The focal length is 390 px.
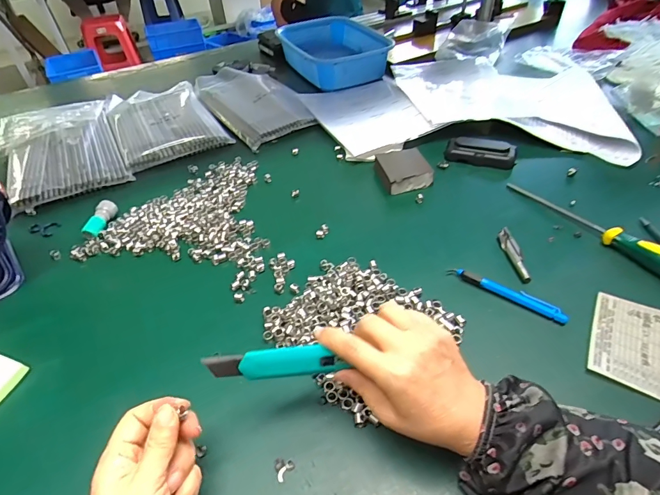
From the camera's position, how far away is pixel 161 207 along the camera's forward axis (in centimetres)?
58.0

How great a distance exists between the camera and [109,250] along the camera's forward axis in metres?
0.520

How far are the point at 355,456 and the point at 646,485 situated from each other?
19.5 cm

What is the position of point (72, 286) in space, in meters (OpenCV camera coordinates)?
(-0.317, 0.048, 0.482)

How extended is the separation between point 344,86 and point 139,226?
56.6 centimetres

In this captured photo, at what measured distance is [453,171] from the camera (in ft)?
2.037

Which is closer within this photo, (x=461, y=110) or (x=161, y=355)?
(x=161, y=355)

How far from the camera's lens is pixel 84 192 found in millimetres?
622

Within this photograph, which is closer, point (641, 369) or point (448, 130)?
point (641, 369)

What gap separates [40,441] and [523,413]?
407 millimetres

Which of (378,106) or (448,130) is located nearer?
(448,130)

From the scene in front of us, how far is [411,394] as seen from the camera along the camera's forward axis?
26.8 centimetres

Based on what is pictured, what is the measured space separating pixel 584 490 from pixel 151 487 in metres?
0.277

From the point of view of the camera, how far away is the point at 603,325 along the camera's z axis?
0.400 meters

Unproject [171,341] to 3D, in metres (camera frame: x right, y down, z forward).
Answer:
(-0.171, 0.101, 0.420)

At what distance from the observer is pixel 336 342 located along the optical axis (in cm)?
29.2

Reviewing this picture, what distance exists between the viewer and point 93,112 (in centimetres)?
79.7

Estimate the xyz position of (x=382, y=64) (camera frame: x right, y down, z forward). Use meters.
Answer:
(0.121, -0.424, 0.908)

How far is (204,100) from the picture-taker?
840 mm

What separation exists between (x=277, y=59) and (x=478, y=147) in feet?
2.185

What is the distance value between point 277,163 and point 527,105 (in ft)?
1.763

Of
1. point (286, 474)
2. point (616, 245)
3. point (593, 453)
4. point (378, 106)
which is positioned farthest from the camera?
point (378, 106)

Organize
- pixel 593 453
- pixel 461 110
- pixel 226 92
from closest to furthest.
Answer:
pixel 593 453 < pixel 226 92 < pixel 461 110
